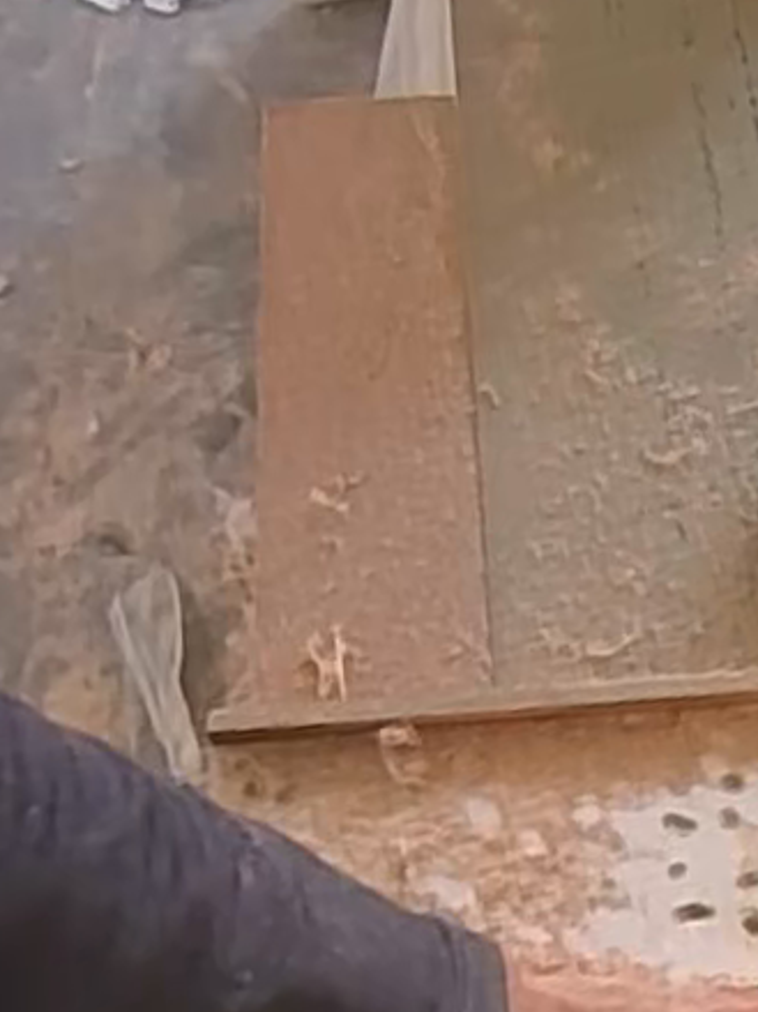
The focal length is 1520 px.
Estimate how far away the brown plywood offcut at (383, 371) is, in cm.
63.8
